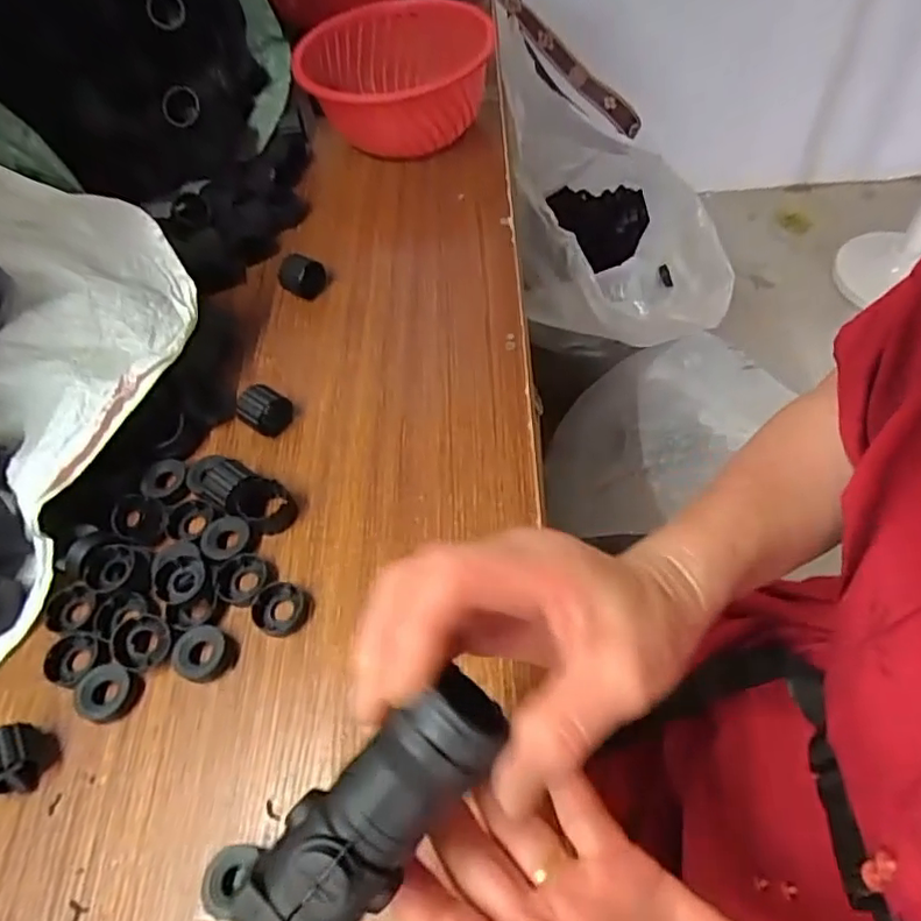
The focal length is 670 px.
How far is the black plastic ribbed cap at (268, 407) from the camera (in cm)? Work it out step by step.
Edges: (238, 394), (289, 426)
Actual span ≈ 4.2 cm
Apparent span = √((289 − 238)² + (426 − 394)²) = 60 px
Depth = focal length × actual span ÷ apparent span = 670 × 4.2 ÷ 60 = 46.9 cm
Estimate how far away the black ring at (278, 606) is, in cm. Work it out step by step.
Edges: (251, 609), (312, 609)
Actual span ≈ 3.6 cm
Apparent span = 312 − 251 = 61 px
Depth = focal length × actual span ÷ apparent span = 670 × 3.6 ÷ 61 = 39.5 cm
